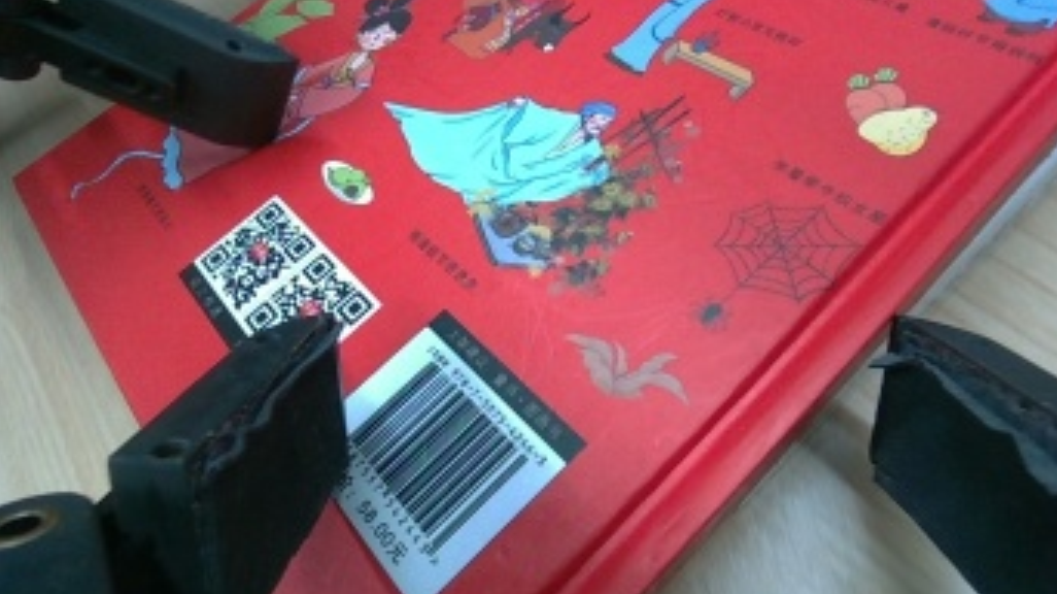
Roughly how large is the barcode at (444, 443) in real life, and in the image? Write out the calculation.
Actual size ≈ 1.6 cm
Edges: (395, 493), (478, 410)
Apparent size = sqrt((478 - 395)^2 + (493 - 410)^2) = 117 px
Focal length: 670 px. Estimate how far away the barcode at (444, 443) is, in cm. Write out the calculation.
Depth = focal length * actual size / apparent size = 670 * 1.6 / 117 = 9.2 cm
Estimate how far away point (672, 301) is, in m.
0.095
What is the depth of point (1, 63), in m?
0.124
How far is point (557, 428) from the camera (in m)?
0.090
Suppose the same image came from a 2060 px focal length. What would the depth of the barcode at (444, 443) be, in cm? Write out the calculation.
Depth = focal length * actual size / apparent size = 2060 * 1.6 / 117 = 28.2 cm
